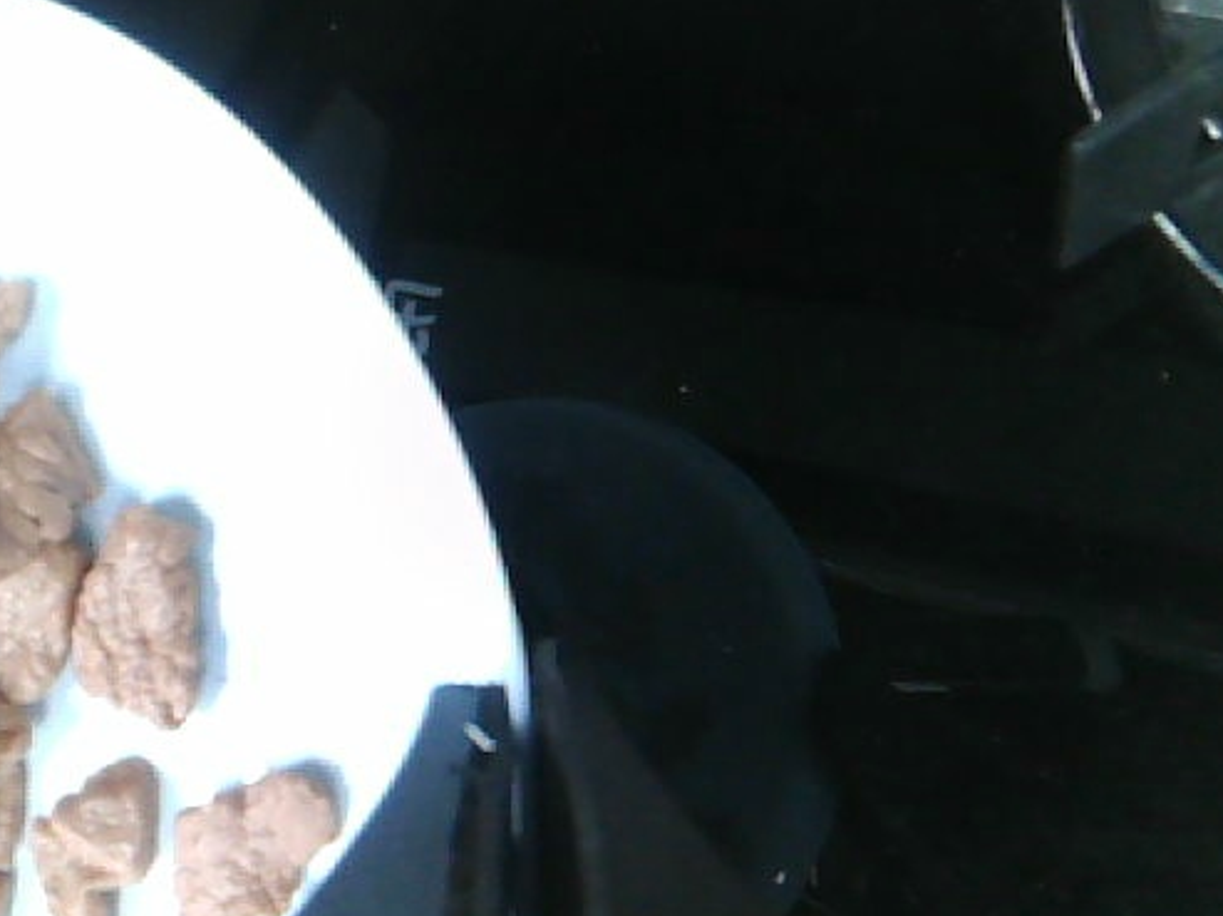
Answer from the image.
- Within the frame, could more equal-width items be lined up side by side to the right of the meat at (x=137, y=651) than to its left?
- Yes.
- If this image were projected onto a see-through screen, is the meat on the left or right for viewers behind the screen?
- Right.
